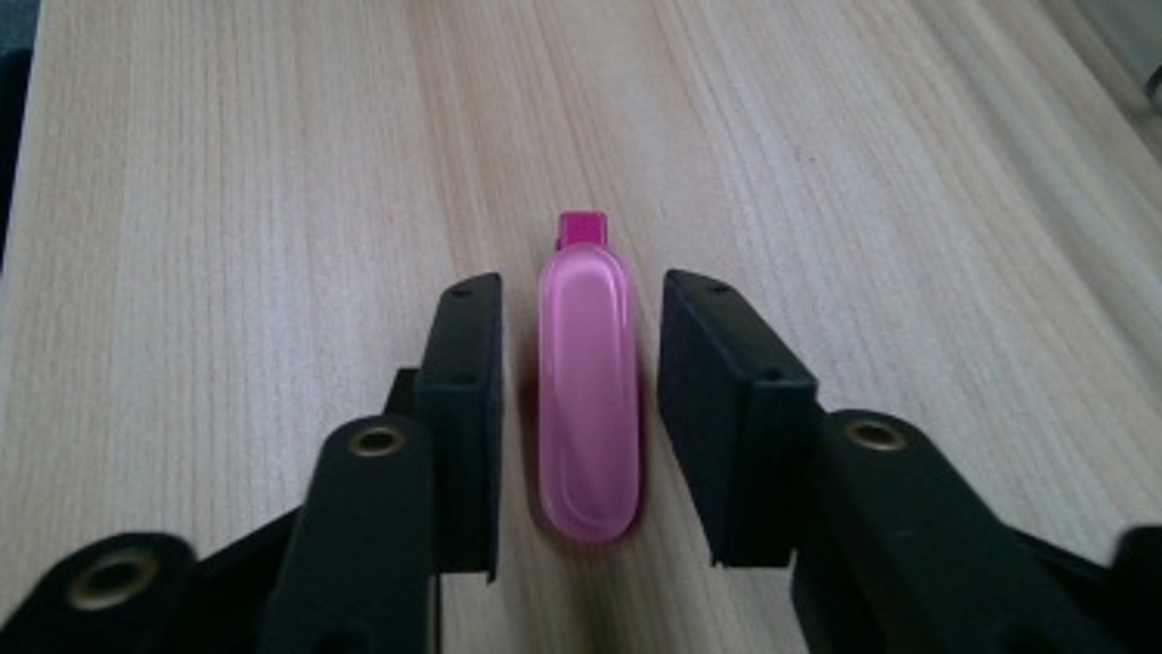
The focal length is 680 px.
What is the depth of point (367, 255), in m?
0.12
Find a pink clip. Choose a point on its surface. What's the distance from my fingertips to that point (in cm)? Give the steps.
Where the fingertips would meet: pixel (578, 320), depth ≈ 11.2 cm
Pink clip: pixel (587, 336), depth ≈ 9.3 cm
Ahead = object depth - fingertip depth = 9.3 - 11.2 = -1.9 cm
Right of the fingertips ≈ 0.0 cm
Down from the fingertips ≈ 0.1 cm
Distance = √(ahead² + right² + down²) = √((-1.9)² + 0.0² + 0.1²) = 1.9 cm
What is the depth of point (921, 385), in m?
0.11
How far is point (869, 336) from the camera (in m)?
0.12
